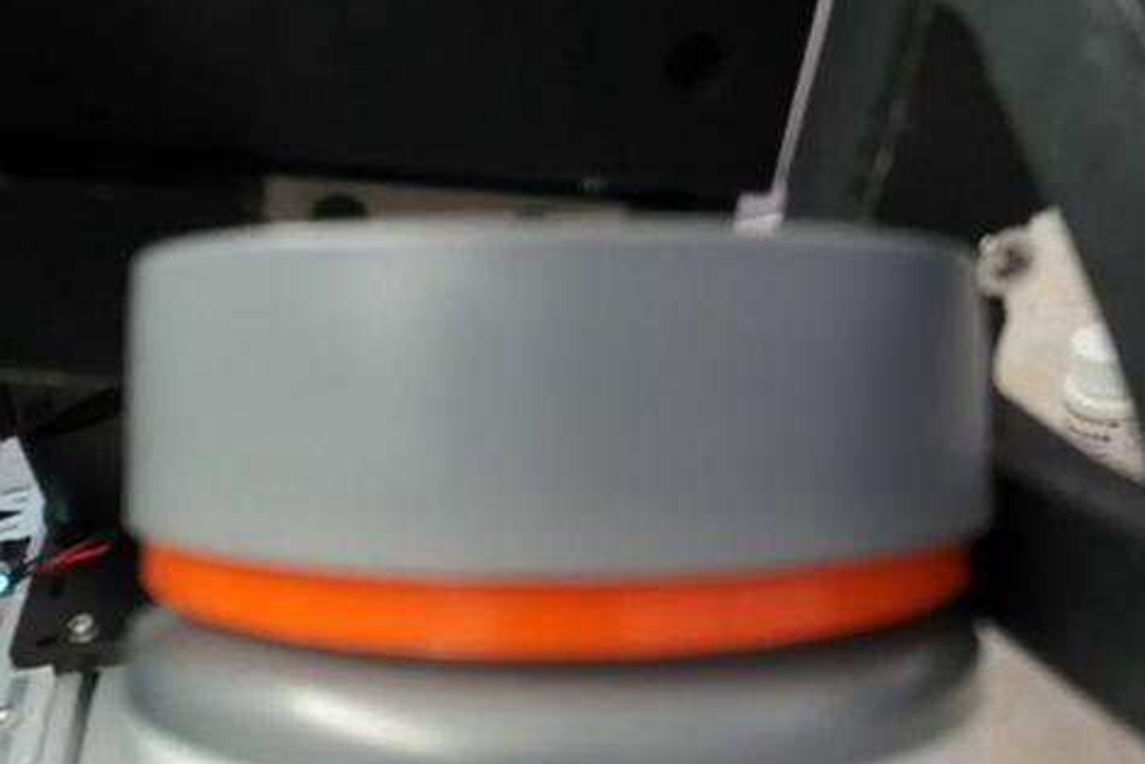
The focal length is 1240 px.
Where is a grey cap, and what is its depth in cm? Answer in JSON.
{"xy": [484, 397], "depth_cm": 5.4}
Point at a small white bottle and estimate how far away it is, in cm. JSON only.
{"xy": [1102, 414], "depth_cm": 43.8}
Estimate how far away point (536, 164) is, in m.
0.113
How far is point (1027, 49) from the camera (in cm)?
7.4
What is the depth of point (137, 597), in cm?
48.1
